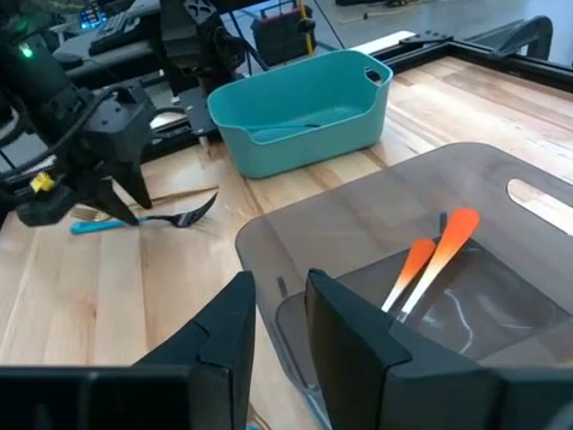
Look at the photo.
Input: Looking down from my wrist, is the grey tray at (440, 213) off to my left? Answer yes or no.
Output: No.
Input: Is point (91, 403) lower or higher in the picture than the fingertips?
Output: Lower.
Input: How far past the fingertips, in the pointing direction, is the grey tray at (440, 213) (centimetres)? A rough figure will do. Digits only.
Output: 21
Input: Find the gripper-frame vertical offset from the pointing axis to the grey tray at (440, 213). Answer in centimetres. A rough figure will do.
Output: down 5
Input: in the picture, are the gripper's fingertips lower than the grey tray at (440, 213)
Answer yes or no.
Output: Yes.
